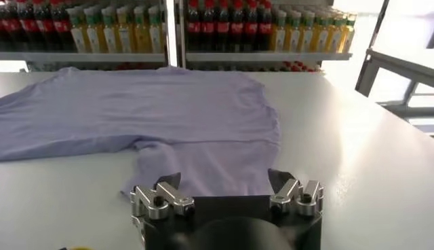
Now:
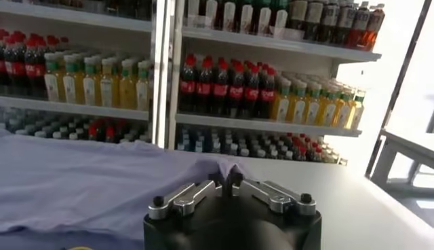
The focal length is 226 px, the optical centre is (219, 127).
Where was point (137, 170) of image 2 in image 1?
[173, 83]
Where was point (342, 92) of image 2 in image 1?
[334, 18]
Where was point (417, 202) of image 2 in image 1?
[410, 120]
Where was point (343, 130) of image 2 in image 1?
[335, 54]
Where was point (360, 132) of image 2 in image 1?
[351, 54]
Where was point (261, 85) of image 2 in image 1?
[259, 19]
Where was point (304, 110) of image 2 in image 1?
[299, 39]
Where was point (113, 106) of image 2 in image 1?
[133, 52]
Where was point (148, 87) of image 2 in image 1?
[160, 31]
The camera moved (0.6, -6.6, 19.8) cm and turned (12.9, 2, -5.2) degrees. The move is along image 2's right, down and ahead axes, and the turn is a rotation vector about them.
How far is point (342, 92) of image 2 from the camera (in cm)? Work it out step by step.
In image 1: (334, 18)
Lens distortion: small
With the camera's turn undone = (334, 18) rotated by (-12.9, -2, 5.2) degrees = (323, 86)
Disparity in x = 323 - 342 = -19 px
Pixels from centre = 323 - 219 = 104 px
Depth = (focal length * move right - pixels from centre * move ahead) / disparity = (226 * 0.6 - 104 * 19.8) / (-19) = (135.6 - 2059.2) / (-19) = -1923.6 / (-19) = 101.2 cm
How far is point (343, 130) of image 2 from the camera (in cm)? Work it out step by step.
In image 1: (335, 54)
Lens distortion: small
With the camera's turn undone = (335, 54) rotated by (-12.9, -2, 5.2) degrees = (324, 118)
Disparity in x = 324 - 343 = -19 px
Pixels from centre = 324 - 219 = 105 px
Depth = (focal length * move right - pixels from centre * move ahead) / disparity = (226 * 0.6 - 105 * 19.8) / (-19) = (135.6 - 2079) / (-19) = -1943.4 / (-19) = 102.3 cm
